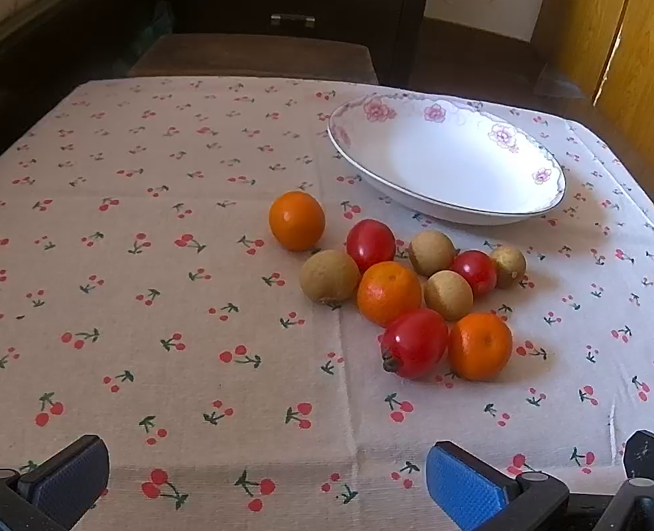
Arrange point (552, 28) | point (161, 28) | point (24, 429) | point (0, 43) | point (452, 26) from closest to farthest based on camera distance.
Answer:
1. point (24, 429)
2. point (0, 43)
3. point (161, 28)
4. point (552, 28)
5. point (452, 26)

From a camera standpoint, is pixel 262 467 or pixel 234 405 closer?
pixel 262 467

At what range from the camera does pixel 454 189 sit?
1.203 ft

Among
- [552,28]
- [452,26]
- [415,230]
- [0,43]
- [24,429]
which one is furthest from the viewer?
[452,26]

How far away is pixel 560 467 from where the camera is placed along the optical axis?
0.208m

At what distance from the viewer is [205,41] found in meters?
0.586

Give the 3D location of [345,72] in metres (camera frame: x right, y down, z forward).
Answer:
(0.025, -0.221, 0.539)

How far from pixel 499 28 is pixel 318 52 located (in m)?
1.068

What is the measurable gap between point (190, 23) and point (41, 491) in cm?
108.0

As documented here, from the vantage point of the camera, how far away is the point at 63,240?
27.3 cm

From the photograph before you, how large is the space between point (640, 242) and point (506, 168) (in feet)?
0.436

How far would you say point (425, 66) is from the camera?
1322mm

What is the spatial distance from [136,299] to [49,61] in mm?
416

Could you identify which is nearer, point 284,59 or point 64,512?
point 64,512

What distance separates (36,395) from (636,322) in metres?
0.362

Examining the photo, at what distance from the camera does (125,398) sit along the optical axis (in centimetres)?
20.4

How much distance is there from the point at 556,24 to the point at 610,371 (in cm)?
132.0

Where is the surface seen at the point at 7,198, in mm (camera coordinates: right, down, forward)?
(-222, -54, 296)

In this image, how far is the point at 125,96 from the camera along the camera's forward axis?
453mm

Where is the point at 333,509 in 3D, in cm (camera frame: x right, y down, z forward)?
(0.4, 9.6, 18.0)

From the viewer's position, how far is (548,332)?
27.5cm

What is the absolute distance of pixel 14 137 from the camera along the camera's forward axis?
0.412 meters

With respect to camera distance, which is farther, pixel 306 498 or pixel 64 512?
pixel 306 498
